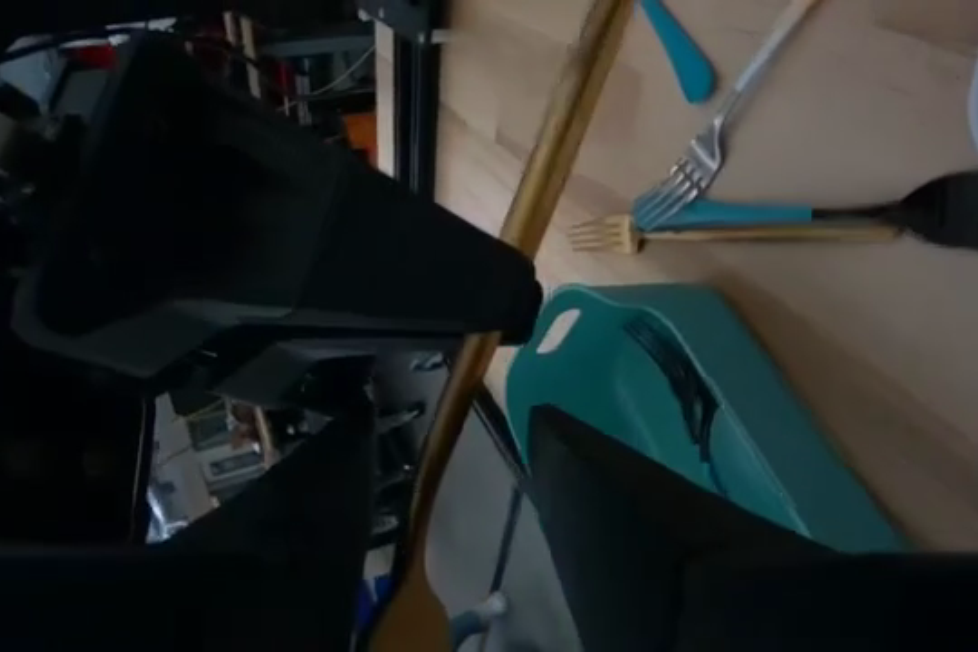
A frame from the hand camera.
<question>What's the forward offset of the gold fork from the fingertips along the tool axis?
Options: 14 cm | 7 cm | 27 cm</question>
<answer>27 cm</answer>
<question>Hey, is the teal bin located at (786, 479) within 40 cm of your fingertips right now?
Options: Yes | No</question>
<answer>Yes</answer>
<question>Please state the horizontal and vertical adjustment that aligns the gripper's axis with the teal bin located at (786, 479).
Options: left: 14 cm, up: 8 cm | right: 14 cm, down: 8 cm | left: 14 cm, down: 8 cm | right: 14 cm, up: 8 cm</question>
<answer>right: 14 cm, down: 8 cm</answer>
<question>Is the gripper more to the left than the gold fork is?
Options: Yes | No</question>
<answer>Yes</answer>
